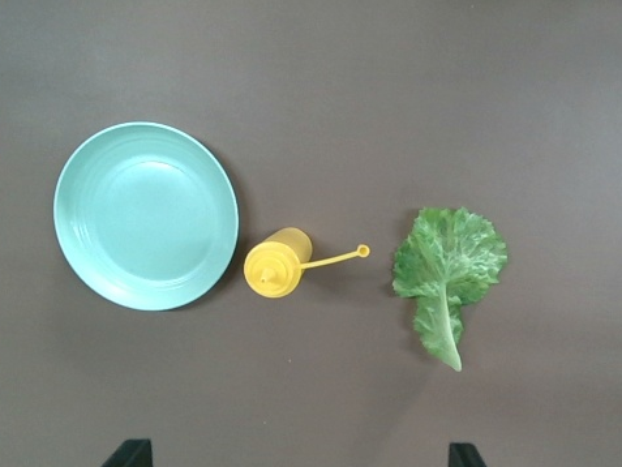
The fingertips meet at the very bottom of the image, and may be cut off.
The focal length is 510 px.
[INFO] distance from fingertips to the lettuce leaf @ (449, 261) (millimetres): 404
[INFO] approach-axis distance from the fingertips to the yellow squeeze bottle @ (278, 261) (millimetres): 254
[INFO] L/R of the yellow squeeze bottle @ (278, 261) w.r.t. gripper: left
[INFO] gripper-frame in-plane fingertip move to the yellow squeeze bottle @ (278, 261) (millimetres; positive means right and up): (-36, 38)
